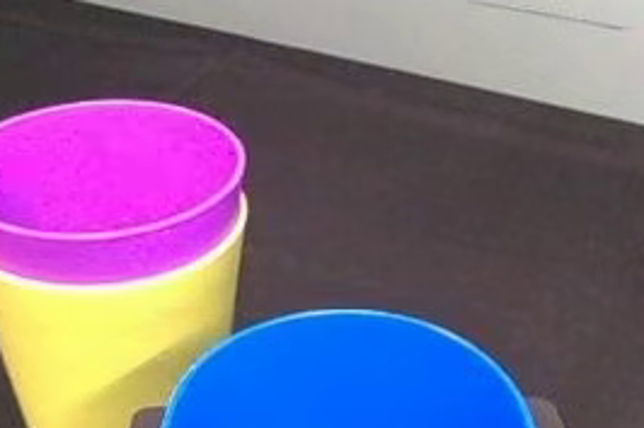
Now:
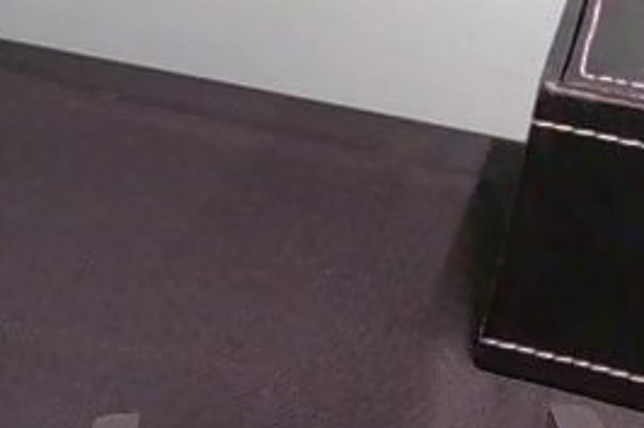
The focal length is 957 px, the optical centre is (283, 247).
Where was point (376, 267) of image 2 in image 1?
[623, 245]
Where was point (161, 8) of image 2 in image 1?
[402, 38]
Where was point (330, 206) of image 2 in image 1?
[578, 194]
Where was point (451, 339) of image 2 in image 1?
out of view
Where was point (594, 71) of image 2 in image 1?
out of view
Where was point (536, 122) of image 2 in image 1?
out of view
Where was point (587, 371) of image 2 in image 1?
out of view
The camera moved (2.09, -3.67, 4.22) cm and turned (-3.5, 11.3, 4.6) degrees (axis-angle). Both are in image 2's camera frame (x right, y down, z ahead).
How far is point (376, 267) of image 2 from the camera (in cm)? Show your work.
Same point in image 1: (623, 245)
Lens distortion: small
With the camera's turn undone = (623, 245) rotated by (3.5, -11.3, -4.6) degrees = (419, 169)
Shift in y = 169 - 267 = -98 px
Pixels from centre = 169 - 247 = -78 px
Depth = (focal length * move down - pixels from centre * move ahead) / shift = (957 * (-3.67) - (-78) * 4.22) / (-98) = (-3512.19 - (-329.16)) / (-98) = -3183.03 / (-98) = 32.5 cm
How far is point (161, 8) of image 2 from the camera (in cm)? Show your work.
Same point in image 1: (402, 38)
Lens distortion: small
With the camera's turn undone = (402, 38) rotated by (3.5, -11.3, -4.6) degrees = (193, -25)
Shift in y = -25 - 8 = -33 px
Pixels from centre = -25 - 247 = -272 px
Depth = (focal length * move down - pixels from centre * move ahead) / shift = (957 * (-3.67) - (-272) * 4.22) / (-33) = (-3512.19 - (-1147.84)) / (-33) = -2364.35 / (-33) = 71.6 cm
